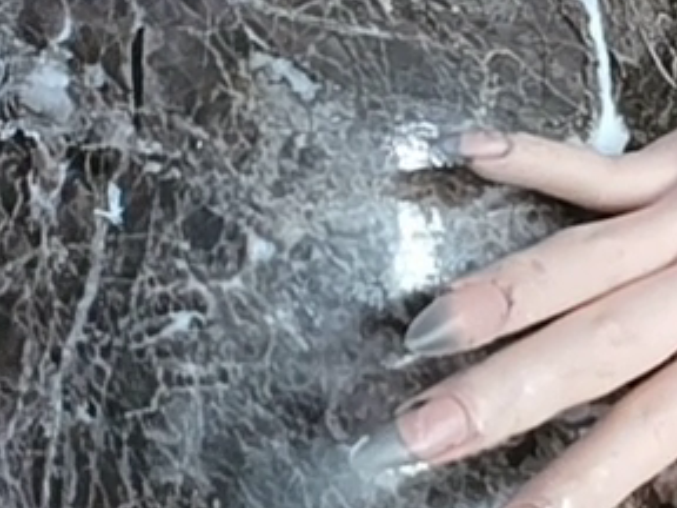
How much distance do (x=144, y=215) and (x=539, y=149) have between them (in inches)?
3.24

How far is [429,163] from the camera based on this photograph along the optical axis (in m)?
0.174

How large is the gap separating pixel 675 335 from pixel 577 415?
0.101ft

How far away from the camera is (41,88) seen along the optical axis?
0.483ft

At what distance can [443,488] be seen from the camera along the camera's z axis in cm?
15.9

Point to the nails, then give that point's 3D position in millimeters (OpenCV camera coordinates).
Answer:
(440,318), at (16, 11, 130)

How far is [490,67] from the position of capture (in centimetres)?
18.5

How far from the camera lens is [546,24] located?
0.638 feet

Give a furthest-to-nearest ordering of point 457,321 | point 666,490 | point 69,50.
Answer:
point 666,490, point 69,50, point 457,321

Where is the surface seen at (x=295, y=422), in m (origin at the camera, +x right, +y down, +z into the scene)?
(-0.009, 0.032, 0.152)

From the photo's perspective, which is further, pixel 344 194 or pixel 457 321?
pixel 344 194

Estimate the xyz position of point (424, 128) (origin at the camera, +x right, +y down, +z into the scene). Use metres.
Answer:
(0.019, -0.028, 0.175)

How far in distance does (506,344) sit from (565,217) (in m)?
0.043

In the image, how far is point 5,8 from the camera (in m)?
0.147

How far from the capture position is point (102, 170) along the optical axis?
0.488 ft

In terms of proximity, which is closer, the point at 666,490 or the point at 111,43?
the point at 111,43

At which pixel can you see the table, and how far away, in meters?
(59, 88), 0.149 meters

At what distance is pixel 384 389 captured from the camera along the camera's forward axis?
16.0cm
